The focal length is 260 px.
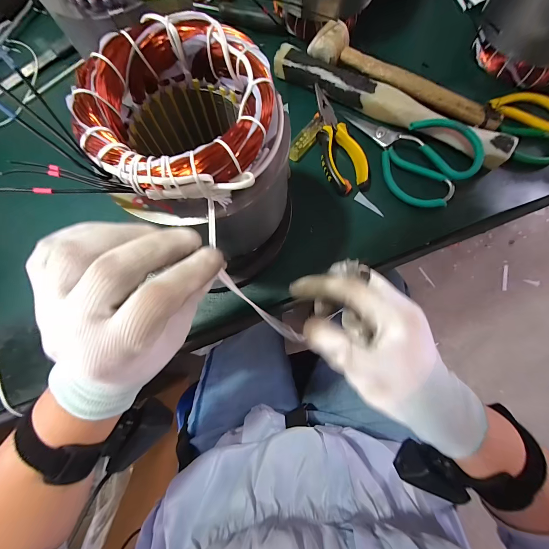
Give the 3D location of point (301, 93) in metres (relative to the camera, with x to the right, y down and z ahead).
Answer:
(0.038, -0.259, 0.377)

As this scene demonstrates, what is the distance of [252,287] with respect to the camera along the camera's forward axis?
0.311m

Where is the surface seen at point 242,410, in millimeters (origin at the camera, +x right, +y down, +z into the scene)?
(-52, 219, 423)

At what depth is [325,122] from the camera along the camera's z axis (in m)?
0.346

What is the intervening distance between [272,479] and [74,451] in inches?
7.29

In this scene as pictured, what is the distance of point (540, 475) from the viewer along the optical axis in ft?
0.652

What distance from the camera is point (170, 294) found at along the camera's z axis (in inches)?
5.36

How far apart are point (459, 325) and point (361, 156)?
108.5 centimetres

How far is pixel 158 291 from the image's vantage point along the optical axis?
0.439 ft

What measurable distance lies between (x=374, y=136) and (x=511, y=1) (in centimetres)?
22.4

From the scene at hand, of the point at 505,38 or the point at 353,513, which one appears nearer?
the point at 353,513

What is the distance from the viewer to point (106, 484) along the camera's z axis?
528mm

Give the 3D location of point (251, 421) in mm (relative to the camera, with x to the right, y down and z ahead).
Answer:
(-34, 219, 392)

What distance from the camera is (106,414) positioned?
196mm

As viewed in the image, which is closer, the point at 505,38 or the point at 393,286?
the point at 393,286

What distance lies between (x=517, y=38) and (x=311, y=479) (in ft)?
1.932

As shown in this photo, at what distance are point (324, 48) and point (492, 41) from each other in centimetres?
23.2

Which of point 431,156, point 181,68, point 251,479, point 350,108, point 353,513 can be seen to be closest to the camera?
point 181,68

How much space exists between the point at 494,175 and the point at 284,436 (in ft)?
1.409

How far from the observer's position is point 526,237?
124.8cm

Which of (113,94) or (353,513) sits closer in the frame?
(113,94)

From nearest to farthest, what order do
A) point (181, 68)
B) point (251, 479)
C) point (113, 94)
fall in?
point (113, 94) < point (181, 68) < point (251, 479)

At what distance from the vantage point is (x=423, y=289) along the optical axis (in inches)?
43.90
